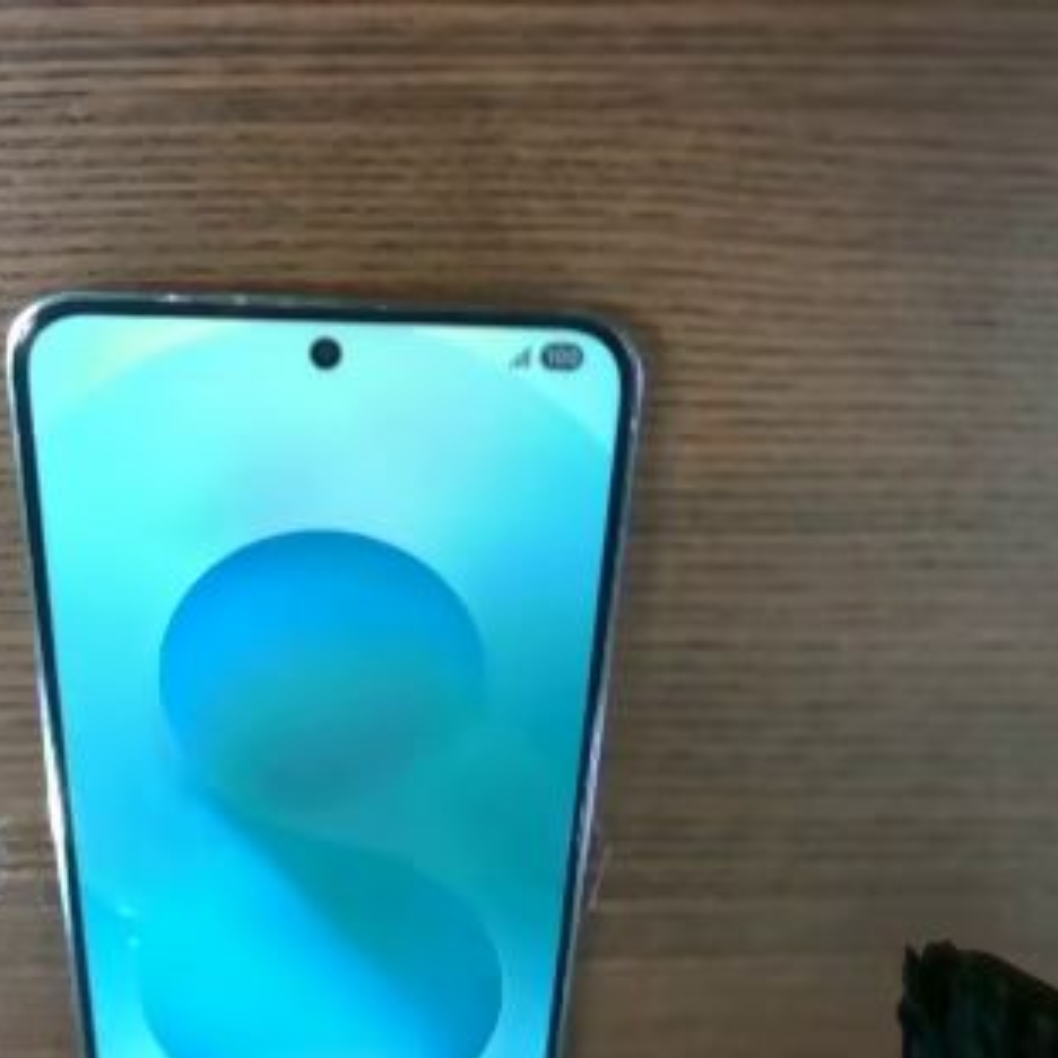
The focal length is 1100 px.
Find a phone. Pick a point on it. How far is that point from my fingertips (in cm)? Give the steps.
Where the fingertips would meet: at (405, 1003), depth ≈ 9.5 cm
Phone: at (327, 473), depth ≈ 12.7 cm
Ahead = object depth − fingertip depth = 12.7 − 9.5 = 3.2 cm
Right of the fingertips ≈ -0.9 cm
Down from the fingertips ≈ -5.0 cm
Straight-line distance = √(ahead² + right² + down²) = √(3.2² + (-0.9)² + (-5.0)²) = 6.0 cm
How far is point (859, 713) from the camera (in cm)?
15.3
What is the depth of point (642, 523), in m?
0.141
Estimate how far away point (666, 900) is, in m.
0.163
